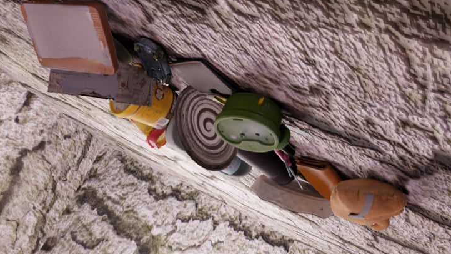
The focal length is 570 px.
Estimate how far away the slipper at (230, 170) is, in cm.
127.3
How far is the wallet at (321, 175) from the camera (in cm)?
121.0
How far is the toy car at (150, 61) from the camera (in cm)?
105.2
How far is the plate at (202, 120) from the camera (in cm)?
113.2
